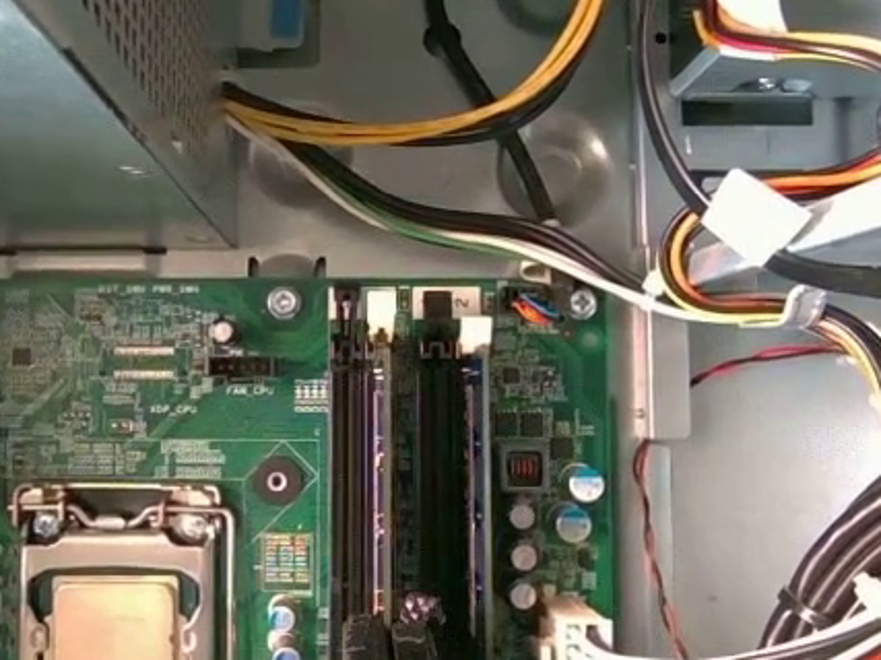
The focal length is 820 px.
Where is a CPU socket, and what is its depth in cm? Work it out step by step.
Pixel: (116, 638)
Endpoints: (20, 624), (230, 618)
Span in pixels = √((230 − 20)² + (624 − 618)²) = 210 px
Actual span ≈ 4.9 cm
Depth = focal length × actual span ÷ span in pixels = 820 × 4.9 ÷ 210 = 19.1 cm
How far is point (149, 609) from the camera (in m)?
0.191
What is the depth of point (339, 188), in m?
0.195
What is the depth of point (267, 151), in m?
0.212
